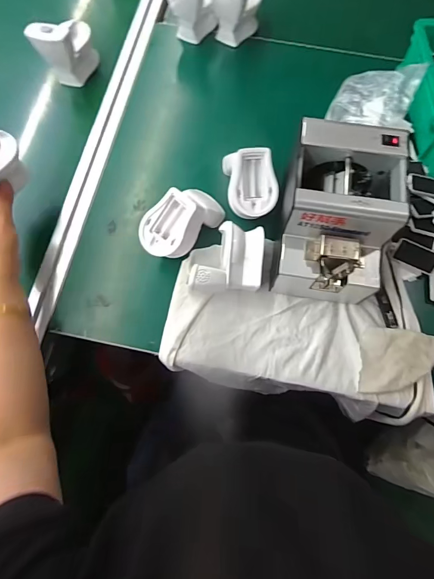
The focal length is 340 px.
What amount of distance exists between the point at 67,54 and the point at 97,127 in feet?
0.376

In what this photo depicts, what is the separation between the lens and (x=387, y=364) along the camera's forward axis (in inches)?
17.40

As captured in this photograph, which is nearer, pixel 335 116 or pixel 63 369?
pixel 335 116

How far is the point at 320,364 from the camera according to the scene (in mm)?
451

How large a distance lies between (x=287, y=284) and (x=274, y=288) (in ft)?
0.060

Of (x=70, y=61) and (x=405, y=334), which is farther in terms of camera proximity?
(x=70, y=61)

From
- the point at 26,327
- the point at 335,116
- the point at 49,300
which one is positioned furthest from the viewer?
the point at 335,116

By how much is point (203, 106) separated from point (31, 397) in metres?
0.552

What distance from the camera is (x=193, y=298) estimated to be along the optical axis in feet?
1.575

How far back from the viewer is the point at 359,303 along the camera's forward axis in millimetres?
472

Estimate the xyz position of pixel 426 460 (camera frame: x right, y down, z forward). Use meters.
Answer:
(0.517, 0.421, 0.830)

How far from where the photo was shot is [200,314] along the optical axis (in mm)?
475

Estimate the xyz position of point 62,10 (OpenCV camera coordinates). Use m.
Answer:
(-0.829, -1.497, 1.806)

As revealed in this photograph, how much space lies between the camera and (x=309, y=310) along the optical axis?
0.476 metres

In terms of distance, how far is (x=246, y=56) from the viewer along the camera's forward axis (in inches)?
23.88

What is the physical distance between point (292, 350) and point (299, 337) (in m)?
0.021

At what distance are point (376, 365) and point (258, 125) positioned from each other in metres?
0.462

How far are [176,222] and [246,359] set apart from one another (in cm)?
20.8

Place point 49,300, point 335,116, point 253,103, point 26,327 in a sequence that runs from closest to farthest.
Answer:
1. point 26,327
2. point 49,300
3. point 335,116
4. point 253,103

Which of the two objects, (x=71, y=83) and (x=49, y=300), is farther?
(x=71, y=83)

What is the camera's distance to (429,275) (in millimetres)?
480

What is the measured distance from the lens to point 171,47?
2.010ft

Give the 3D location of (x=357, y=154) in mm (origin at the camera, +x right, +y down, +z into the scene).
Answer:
(167, -161, 400)
